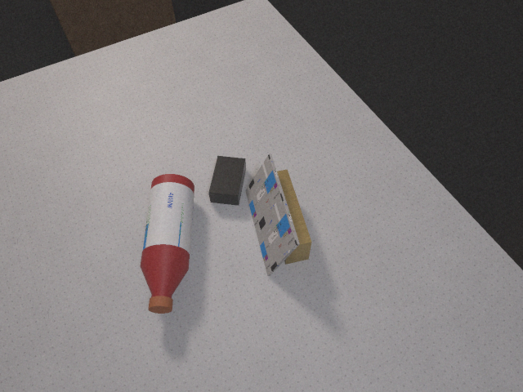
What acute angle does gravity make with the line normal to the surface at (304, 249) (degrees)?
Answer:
roughly 90 deg
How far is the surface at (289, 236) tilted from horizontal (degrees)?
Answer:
roughly 64 deg
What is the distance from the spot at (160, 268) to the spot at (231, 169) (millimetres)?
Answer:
roughly 199 millimeters
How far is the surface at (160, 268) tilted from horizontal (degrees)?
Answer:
roughly 27 deg
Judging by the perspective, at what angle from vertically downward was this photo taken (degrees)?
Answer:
roughly 33 deg
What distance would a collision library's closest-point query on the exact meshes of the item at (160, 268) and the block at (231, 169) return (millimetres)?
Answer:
roughly 22 millimeters
